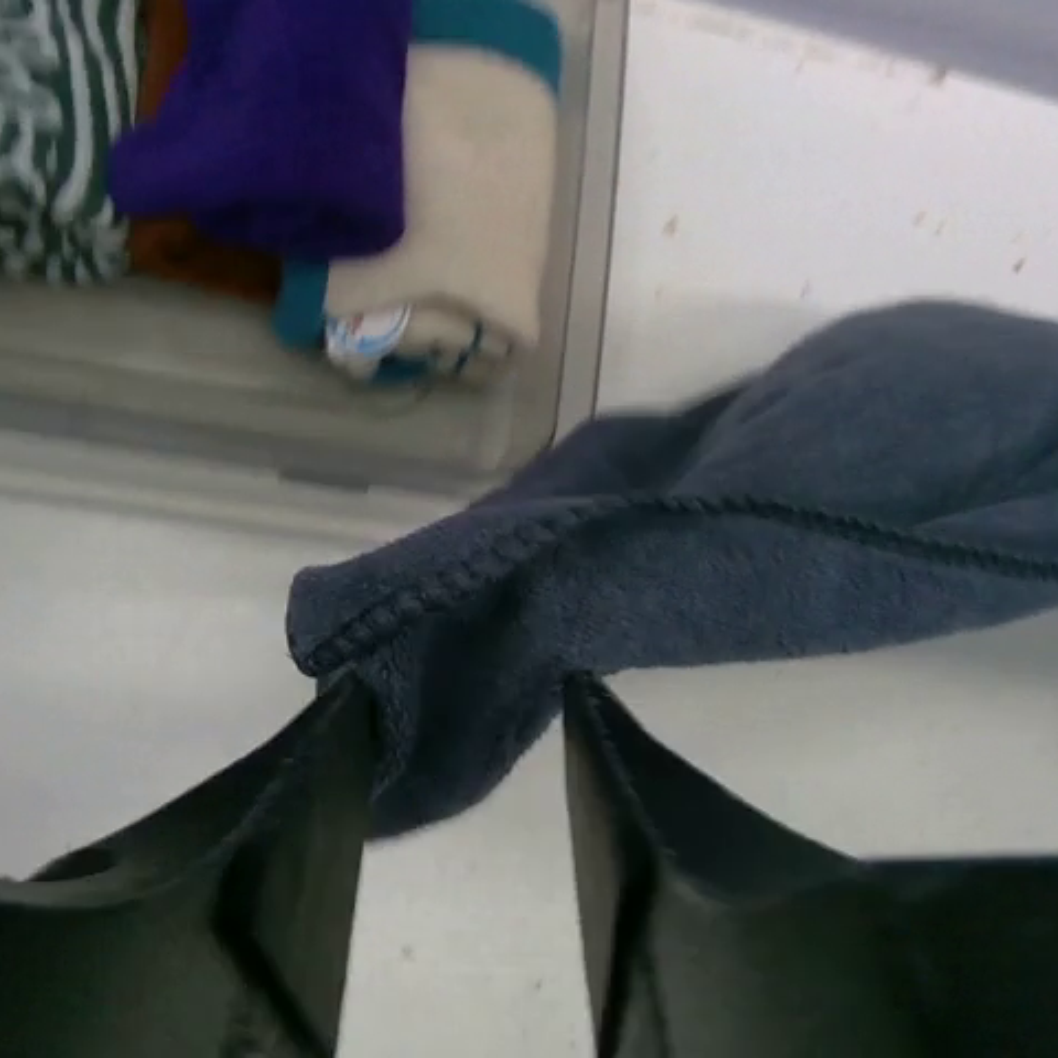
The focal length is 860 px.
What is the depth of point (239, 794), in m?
0.091
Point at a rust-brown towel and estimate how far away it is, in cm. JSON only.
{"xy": [168, 247], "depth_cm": 37.4}
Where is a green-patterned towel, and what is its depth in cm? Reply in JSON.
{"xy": [12, 93], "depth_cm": 32.8}
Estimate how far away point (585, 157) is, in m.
0.481
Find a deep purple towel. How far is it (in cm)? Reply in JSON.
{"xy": [272, 142], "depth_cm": 31.2}
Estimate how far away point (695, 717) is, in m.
0.440
